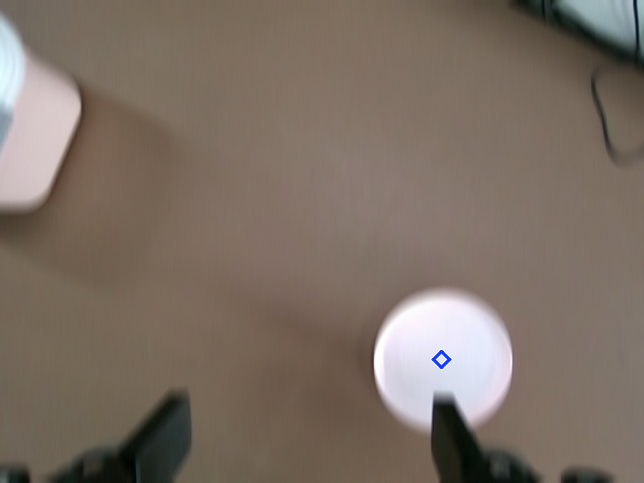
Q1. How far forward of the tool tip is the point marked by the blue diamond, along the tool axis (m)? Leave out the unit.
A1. 0.384

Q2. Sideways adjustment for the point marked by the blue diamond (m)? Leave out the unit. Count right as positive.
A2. 0.149

